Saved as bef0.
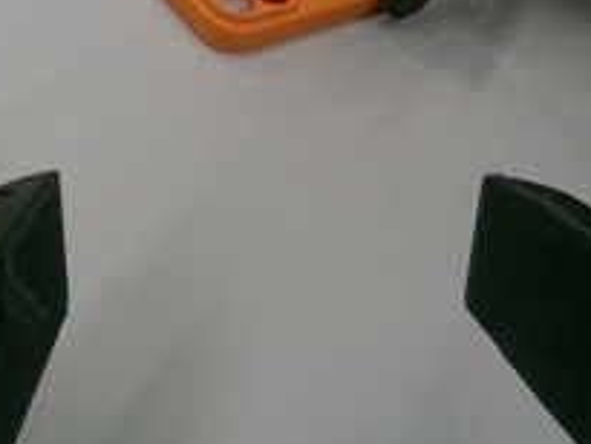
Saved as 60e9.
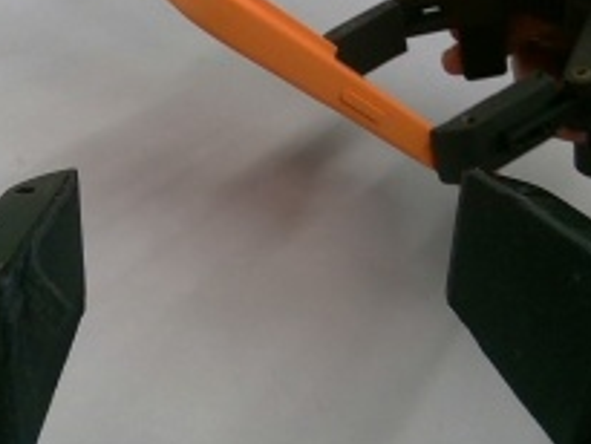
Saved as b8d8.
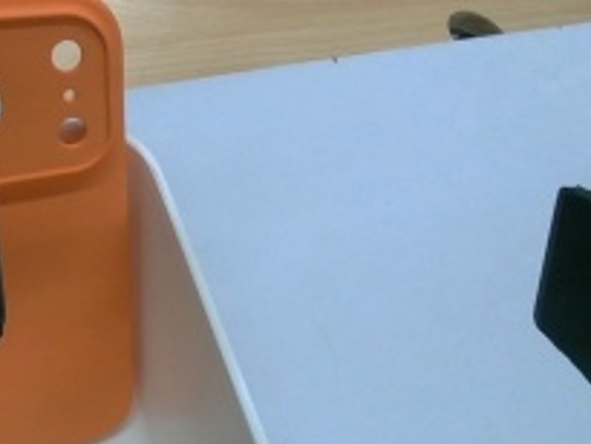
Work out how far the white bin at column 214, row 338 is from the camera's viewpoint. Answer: 16.3 cm.
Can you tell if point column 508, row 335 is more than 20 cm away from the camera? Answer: Yep.
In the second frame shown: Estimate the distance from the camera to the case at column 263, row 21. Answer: 16.7 cm.
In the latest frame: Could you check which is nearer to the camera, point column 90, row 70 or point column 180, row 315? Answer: Point column 90, row 70.
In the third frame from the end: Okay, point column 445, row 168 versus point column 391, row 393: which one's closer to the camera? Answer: Point column 391, row 393.
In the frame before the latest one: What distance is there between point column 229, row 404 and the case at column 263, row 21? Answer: 13.3 cm.
